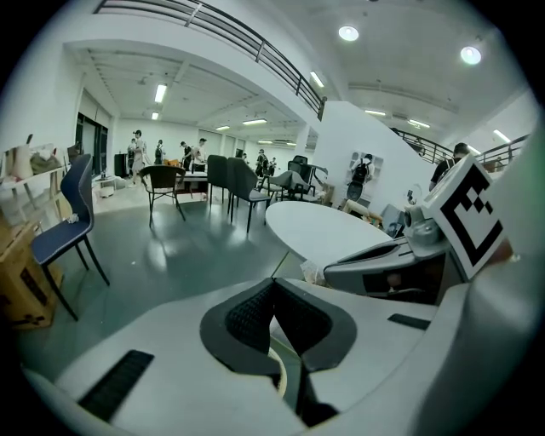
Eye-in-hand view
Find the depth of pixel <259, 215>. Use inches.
86 inches

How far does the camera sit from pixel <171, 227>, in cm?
129 centimeters

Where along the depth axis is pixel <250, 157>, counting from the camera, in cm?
566 centimeters

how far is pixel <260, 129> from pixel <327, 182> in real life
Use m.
3.54 meters

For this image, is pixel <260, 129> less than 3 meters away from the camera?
No

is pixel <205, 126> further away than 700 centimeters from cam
No

